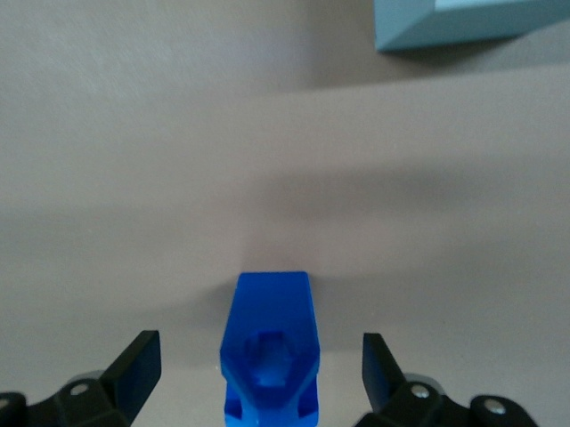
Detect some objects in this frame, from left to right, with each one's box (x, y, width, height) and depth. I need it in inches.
- blue plastic object: [220, 272, 100, 155]; 6.3 in
- light blue block: [374, 0, 196, 52]; 6.0 in

